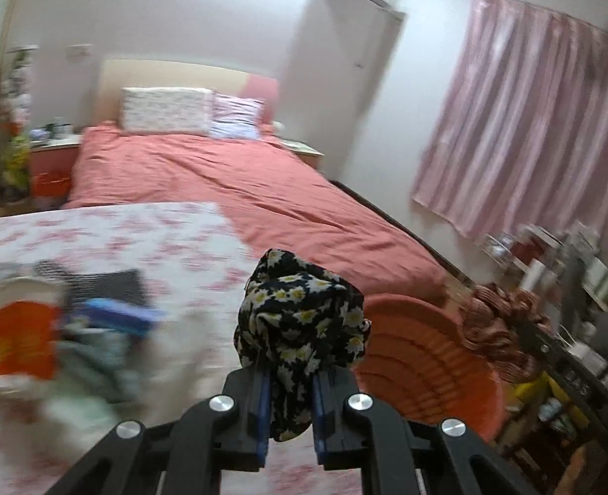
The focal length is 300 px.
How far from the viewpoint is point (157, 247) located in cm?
40.3

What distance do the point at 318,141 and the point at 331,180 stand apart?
0.519 m

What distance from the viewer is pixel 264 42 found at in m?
2.125

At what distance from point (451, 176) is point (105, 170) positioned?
2.471m

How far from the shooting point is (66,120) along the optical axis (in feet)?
5.117

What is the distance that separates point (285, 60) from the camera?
7.602 ft

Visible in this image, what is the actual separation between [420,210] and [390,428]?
2.836 m

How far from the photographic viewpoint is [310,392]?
8.8 centimetres

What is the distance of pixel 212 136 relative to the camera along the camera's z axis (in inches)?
81.33

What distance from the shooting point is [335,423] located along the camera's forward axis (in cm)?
6.9

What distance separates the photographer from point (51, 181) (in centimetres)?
139.8

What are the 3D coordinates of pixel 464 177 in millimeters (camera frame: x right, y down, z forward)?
(1344, -609, 2271)

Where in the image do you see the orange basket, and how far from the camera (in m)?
(431,365), 0.469 m

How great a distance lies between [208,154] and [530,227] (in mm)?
2147

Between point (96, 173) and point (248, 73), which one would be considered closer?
point (96, 173)

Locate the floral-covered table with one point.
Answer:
(21, 477)

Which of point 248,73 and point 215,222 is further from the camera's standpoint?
point 248,73

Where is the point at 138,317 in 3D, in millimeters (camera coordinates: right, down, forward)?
(-148, 60, 238)

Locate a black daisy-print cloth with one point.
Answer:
(301,316)

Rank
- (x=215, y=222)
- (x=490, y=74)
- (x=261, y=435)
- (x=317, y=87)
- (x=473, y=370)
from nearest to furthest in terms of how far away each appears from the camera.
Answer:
(x=261, y=435) → (x=473, y=370) → (x=215, y=222) → (x=490, y=74) → (x=317, y=87)
